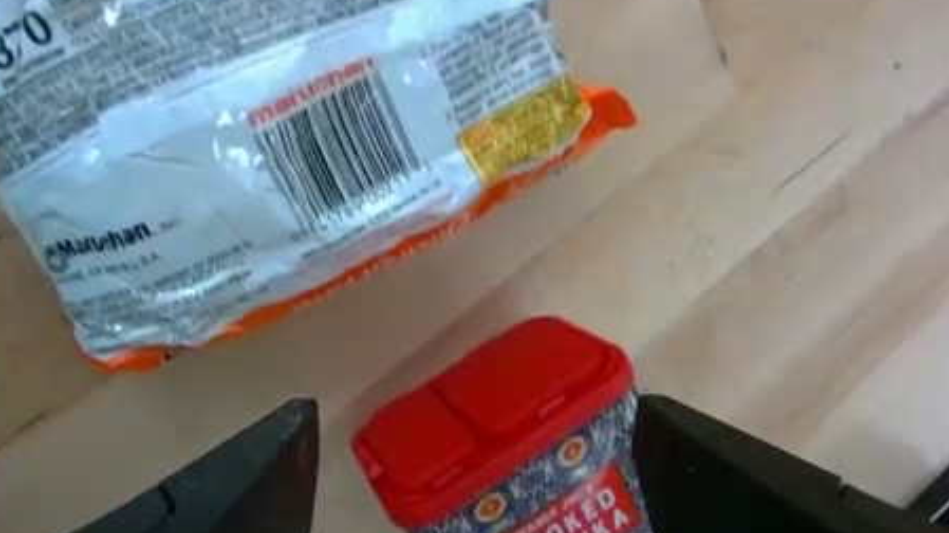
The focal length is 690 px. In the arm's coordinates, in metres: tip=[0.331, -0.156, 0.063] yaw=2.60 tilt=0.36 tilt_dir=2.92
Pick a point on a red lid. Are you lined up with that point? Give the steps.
Red lid: at (493, 413)
Spot straight below the gripper: (359, 313)
Gap right in the image ≈ 0.021 m
Gap up in the image ≈ -0.015 m
Image right, in the arm's axes = (cos(yaw), sin(yaw)) = (cos(2.60), sin(2.60)) = (-0.857, 0.516)
Image up, in the arm's axes = (-sin(yaw), cos(yaw)) = (-0.516, -0.857)
Move = gap right * image right + gap up * image up = 0.021 * (-0.857, 0.516) + (-0.015) * (-0.516, -0.857) = (-0.010, 0.024) m
New position = tip + move = (0.331, -0.156) + (-0.010, 0.024) = (0.321, -0.132) m
Length of the move = sqrt((-0.010)^2 + 0.024^2) = 0.026 m
Lined up (within 0.02 m)? 0.026 >= 0.02, so no
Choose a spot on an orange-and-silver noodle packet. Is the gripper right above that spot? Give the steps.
Orange-and-silver noodle packet: at (244, 108)
Spot straight below the gripper: (359, 313)
Gap right in the image ≈ -0.031 m
Gap up in the image ≈ 0.049 m
Image right, in the arm's axes = (cos(yaw), sin(yaw)) = (cos(2.60), sin(2.60)) = (-0.857, 0.516)
Image up, in the arm's axes = (-sin(yaw), cos(yaw)) = (-0.516, -0.857)
Move = gap right * image right + gap up * image up = -0.031 * (-0.857, 0.516) + 0.049 * (-0.516, -0.857) = (0.001, -0.058) m
New position = tip + move = (0.331, -0.156) + (0.001, -0.058) = (0.332, -0.214) m
Length of the move = sqrt(0.001^2 + (-0.058)^2) = 0.058 m
Lined up (within 0.02 m)? 0.058 >= 0.02, so no
